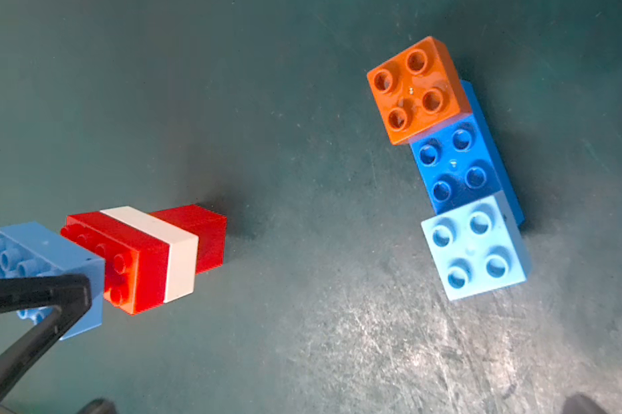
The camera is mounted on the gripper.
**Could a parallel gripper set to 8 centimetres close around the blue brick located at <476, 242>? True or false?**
true

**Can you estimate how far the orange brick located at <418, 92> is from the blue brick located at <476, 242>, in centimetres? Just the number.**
6.1

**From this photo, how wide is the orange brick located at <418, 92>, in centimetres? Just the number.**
3.4

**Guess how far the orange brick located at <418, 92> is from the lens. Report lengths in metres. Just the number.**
0.185

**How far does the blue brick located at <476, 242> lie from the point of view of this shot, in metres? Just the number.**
0.176

